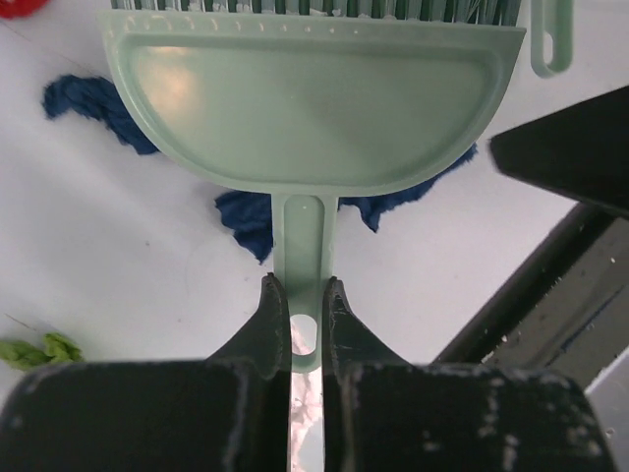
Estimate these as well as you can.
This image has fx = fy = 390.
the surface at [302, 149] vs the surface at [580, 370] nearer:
the surface at [302, 149]
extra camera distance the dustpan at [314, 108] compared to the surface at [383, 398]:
84 mm
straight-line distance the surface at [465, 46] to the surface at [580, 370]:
413 mm
